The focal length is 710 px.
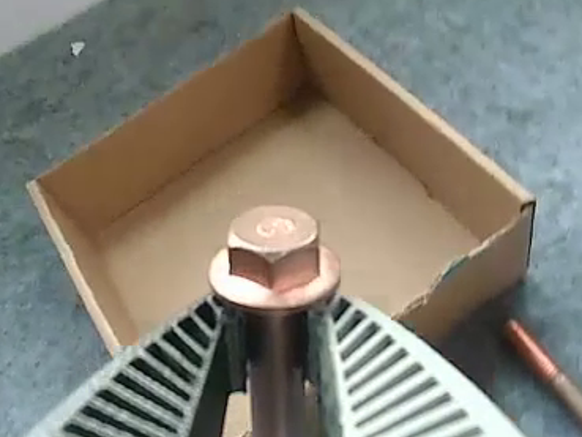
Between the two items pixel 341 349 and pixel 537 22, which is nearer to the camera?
pixel 341 349

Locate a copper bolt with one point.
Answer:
[276, 415]

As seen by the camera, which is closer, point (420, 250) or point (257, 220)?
point (257, 220)

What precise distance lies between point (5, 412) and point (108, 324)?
8.5 centimetres

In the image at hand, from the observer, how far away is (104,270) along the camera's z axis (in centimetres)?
34.3

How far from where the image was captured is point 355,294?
0.308 meters

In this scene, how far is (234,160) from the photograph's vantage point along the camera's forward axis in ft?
1.194

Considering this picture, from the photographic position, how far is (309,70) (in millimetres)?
367

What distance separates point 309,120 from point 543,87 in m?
0.116

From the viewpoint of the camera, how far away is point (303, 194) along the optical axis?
0.343 m

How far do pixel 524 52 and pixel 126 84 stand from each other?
22.4 cm

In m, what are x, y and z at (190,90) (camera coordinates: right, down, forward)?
(-0.048, -0.060, 0.334)

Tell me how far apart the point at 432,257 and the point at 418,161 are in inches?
1.72

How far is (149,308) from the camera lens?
0.328m

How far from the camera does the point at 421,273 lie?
305mm

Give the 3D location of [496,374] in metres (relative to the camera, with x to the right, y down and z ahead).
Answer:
(0.080, 0.060, 0.279)

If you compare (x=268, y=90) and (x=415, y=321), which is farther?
(x=268, y=90)

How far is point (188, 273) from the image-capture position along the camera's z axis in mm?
333
